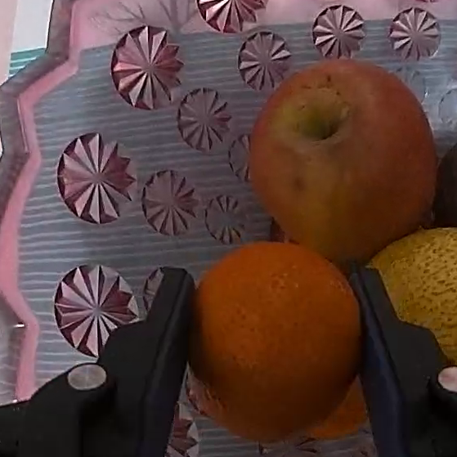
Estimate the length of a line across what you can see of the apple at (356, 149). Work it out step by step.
Physical span ≈ 6.2 cm
Opposite edges: (267, 210), (420, 107)
Apparent span = sqrt((420 - 267)^2 + (210 - 107)^2) = 184 px
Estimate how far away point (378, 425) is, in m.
0.08
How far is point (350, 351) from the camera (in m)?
0.10
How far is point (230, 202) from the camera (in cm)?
19.0
